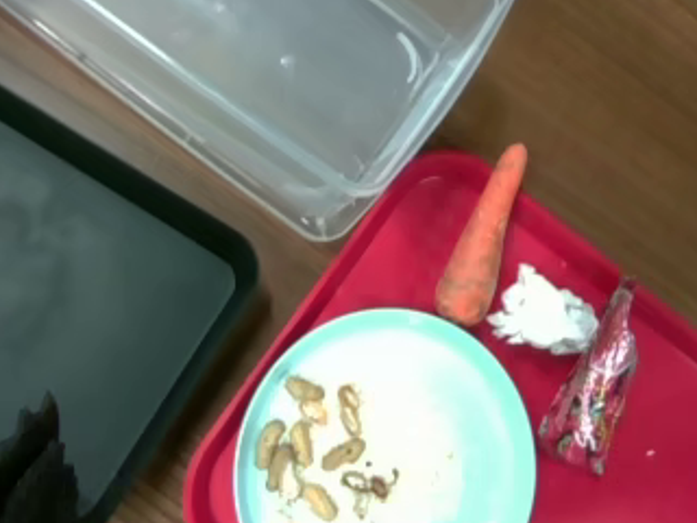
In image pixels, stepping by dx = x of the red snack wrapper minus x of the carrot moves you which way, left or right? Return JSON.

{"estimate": "right"}

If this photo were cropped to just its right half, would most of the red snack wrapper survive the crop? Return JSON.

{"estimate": "yes"}

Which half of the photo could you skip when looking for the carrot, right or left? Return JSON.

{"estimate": "left"}

